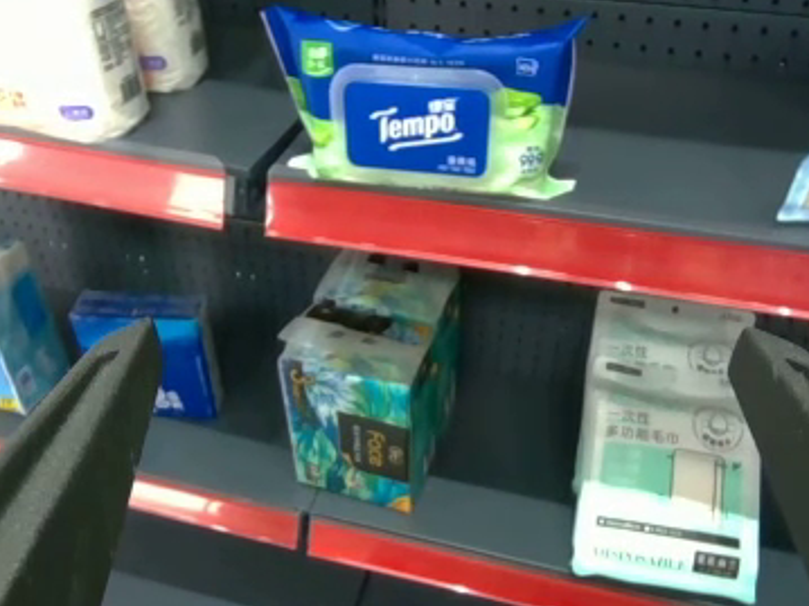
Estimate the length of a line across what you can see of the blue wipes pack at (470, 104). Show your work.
Actual span ≈ 17.9 cm
Endpoints: (294, 97), (567, 109)
Span in the image = √((567 - 294)² + (109 - 97)²) = 273 px
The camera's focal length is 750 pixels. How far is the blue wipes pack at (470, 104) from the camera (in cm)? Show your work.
Distance from the camera = focal length · actual span / span in the image = 750 · 17.9 / 273 = 49.2 cm
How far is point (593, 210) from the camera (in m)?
0.489
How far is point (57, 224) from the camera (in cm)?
97.5
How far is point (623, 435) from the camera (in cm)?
75.9
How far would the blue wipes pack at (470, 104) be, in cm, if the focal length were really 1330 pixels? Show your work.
Distance from the camera = focal length · actual span / span in the image = 1330 · 17.9 / 273 = 87.2 cm
